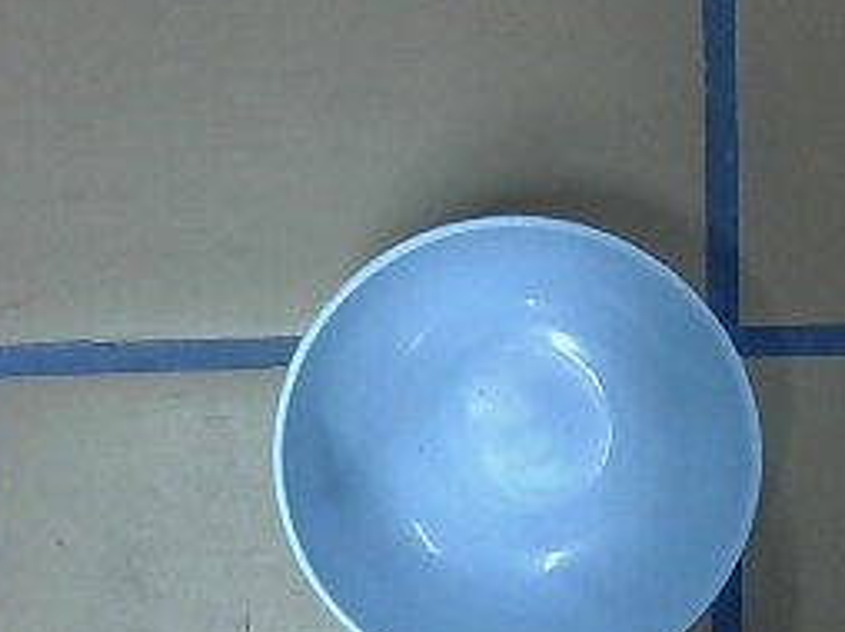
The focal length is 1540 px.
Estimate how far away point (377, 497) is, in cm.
47.0
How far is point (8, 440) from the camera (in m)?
0.481
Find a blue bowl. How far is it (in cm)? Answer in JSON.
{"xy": [520, 417], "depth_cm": 48.0}
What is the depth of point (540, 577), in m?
0.474
